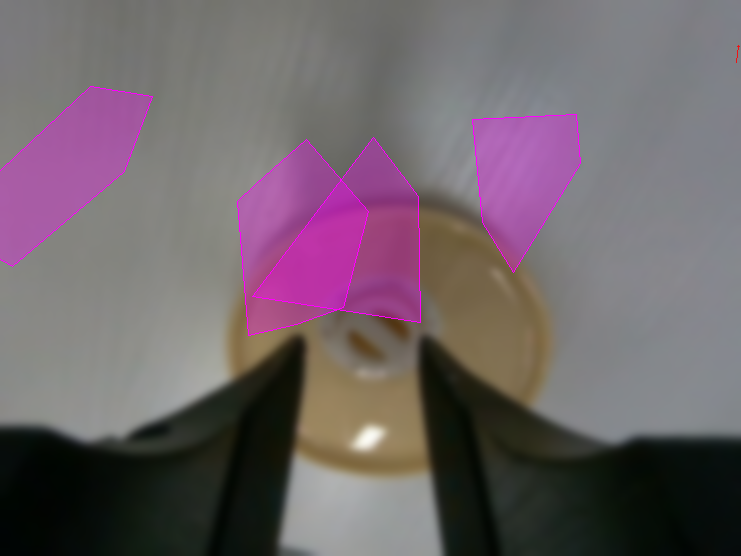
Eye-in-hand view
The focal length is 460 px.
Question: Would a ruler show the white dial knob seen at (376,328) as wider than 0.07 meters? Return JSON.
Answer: {"answer": false}

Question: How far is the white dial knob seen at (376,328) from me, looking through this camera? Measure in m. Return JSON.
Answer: {"answer_m": 0.157}

